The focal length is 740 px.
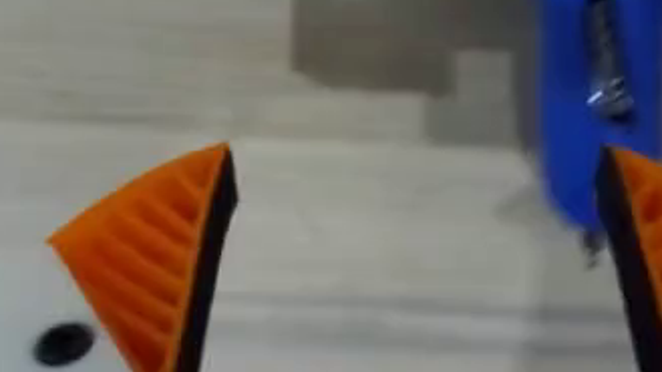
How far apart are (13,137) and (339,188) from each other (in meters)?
0.143

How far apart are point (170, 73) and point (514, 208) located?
157 millimetres

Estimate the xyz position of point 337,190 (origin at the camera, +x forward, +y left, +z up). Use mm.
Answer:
(326, -3, -2)

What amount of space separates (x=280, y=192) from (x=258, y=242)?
0.093 feet

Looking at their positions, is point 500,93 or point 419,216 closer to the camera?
point 500,93

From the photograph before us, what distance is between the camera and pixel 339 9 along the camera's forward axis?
11.49 inches

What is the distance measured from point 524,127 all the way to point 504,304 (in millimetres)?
89

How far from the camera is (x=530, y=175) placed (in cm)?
31.0

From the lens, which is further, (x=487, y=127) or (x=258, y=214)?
(x=258, y=214)

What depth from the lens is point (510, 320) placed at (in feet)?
1.126

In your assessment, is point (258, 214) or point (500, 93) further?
point (258, 214)

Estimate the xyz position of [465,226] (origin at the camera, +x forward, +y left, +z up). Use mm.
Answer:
(325, -61, -18)

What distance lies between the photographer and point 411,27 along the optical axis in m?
0.290

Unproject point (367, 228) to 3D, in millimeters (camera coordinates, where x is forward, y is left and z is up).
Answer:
(332, -17, -19)

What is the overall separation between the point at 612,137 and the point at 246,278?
0.180m

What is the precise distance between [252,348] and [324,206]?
88mm

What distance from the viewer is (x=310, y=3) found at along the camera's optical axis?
293 mm

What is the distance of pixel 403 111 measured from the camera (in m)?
0.306

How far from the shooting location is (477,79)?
0.296m

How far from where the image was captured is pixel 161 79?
1.036 ft

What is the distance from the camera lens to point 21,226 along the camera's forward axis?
356 millimetres
